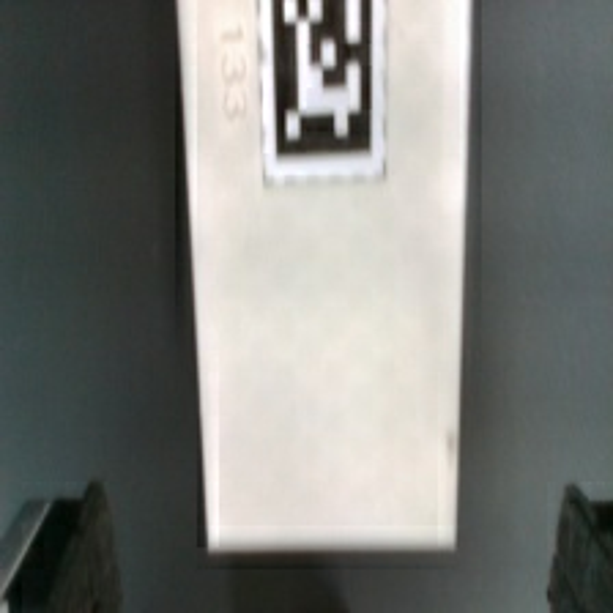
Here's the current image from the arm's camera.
Operator: does the surface at (15, 455) exceed 20 cm in distance from the camera
Robot: no
Operator: For this image, determine the depth of the surface at (280, 488). I need it in centimetres.
Robot: 9.8 cm
Operator: So how far away from us is the surface at (212, 379) in this picture? I need it in centimetres.
Robot: 9.5 cm
Operator: Depth reading at the surface at (195, 67)? I need it in centimetres.
Robot: 8.6 cm
